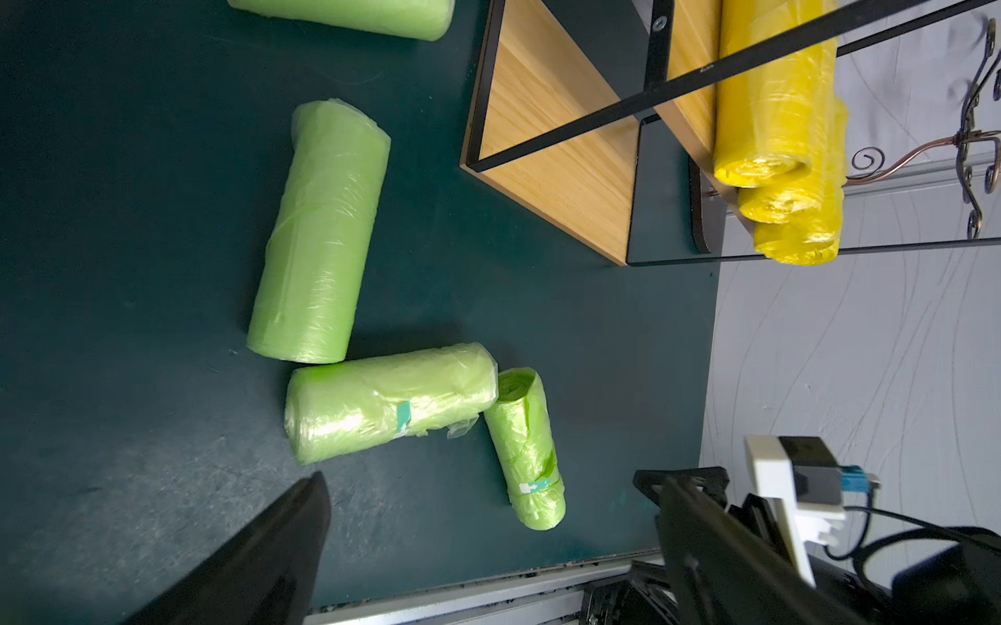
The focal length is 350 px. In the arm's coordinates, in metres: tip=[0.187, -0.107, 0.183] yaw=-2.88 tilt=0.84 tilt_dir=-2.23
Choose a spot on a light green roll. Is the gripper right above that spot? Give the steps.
Light green roll: at (356, 404)
Where the gripper would land: (334, 399)
Offset right in the picture ≈ 0.011 m
Offset up in the picture ≈ -0.005 m
Picture right, in the arm's axes = (cos(yaw), sin(yaw)) = (cos(-2.88), sin(-2.88)) = (-0.966, -0.259)
Picture up, in the arm's axes = (-sin(yaw), cos(yaw)) = (0.259, -0.966)
Move = offset right · picture right + offset up · picture up = 0.011 · (-0.966, -0.259) + (-0.005) · (0.259, -0.966) = (-0.012, 0.002) m
Target = tip + move = (0.187, -0.107) + (-0.012, 0.002) = (0.175, -0.105) m
Distance to move = √((-0.012)² + 0.002²) = 0.012 m
Lined up (within 0.02 m)? 0.012 < 0.02, so yes
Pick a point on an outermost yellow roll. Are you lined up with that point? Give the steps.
Outermost yellow roll: at (766, 100)
Where the gripper would land: (334, 399)
Offset right in the picture ≈ 0.177 m
Offset up in the picture ≈ 0.154 m
Picture right, in the arm's axes = (cos(yaw), sin(yaw)) = (cos(-2.88), sin(-2.88)) = (-0.966, -0.259)
Picture up, in the arm's axes = (-sin(yaw), cos(yaw)) = (0.259, -0.966)
Move = offset right · picture right + offset up · picture up = 0.177 · (-0.966, -0.259) + 0.154 · (0.259, -0.966) = (-0.131, -0.195) m
Target = tip + move = (0.187, -0.107) + (-0.131, -0.195) = (0.056, -0.302) m
Distance to move = √((-0.131)² + (-0.195)²) = 0.235 m
Lined up (within 0.02 m)? 0.235 ≥ 0.02, so no
